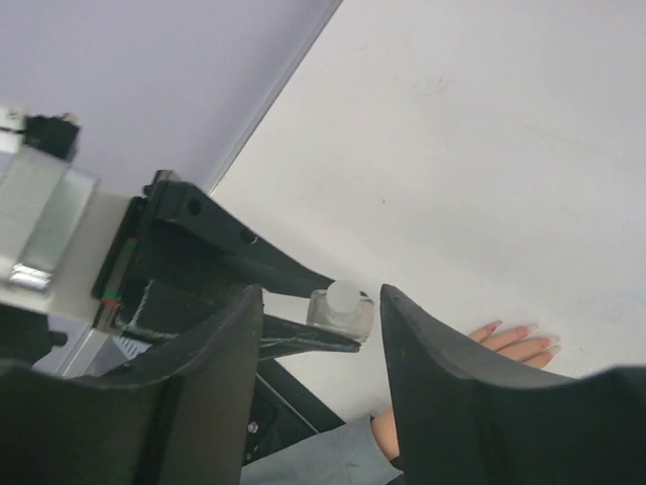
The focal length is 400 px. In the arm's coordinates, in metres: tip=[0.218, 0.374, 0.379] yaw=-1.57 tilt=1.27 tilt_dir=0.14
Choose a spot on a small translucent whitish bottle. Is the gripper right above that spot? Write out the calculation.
Small translucent whitish bottle: at (339, 310)
Spot straight below the gripper: (373, 322)
Gap right in the picture ≈ -0.012 m
Gap up in the picture ≈ 0.003 m
Picture right, in the arm's axes = (cos(yaw), sin(yaw)) = (cos(-1.57), sin(-1.57)) = (0.001, -1.000)
Picture up, in the arm's axes = (-sin(yaw), cos(yaw)) = (1.000, 0.001)
Move = gap right × picture right + gap up × picture up = -0.012 × (0.001, -1.000) + 0.003 × (1.000, 0.001) = (0.003, 0.012) m
Target = tip + move = (0.218, 0.374) + (0.003, 0.012) = (0.221, 0.386) m
Length of the move = √(0.003² + 0.012²) = 0.012 m
Lined up (within 0.02 m)? 0.012 < 0.02, so yes
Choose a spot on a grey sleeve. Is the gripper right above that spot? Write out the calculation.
Grey sleeve: at (344, 455)
Spot straight below the gripper: (373, 322)
Gap right in the picture ≈ -0.111 m
Gap up in the picture ≈ -0.098 m
Picture right, in the arm's axes = (cos(yaw), sin(yaw)) = (cos(-1.57), sin(-1.57)) = (0.001, -1.000)
Picture up, in the arm's axes = (-sin(yaw), cos(yaw)) = (1.000, 0.001)
Move = gap right × picture right + gap up × picture up = -0.111 × (0.001, -1.000) + (-0.098) × (1.000, 0.001) = (-0.098, 0.111) m
Target = tip + move = (0.218, 0.374) + (-0.098, 0.111) = (0.120, 0.485) m
Length of the move = √((-0.098)² + 0.111²) = 0.148 m
Lined up (within 0.02 m)? 0.148 ≥ 0.02, so no
